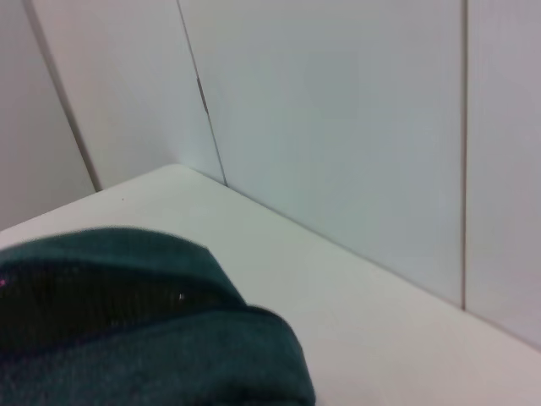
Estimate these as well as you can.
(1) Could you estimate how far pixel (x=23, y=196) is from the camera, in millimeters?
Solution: 1193 mm from the camera.
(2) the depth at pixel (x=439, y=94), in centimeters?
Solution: Looks like 33.3 cm.
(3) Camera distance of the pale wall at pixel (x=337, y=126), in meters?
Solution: That's 0.427 m.
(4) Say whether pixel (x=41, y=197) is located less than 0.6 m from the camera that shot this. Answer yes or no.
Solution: No.
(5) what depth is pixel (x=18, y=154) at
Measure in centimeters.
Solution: About 114.9 cm.
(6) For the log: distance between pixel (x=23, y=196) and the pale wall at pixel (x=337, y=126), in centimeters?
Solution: It comes to 99.6 cm.
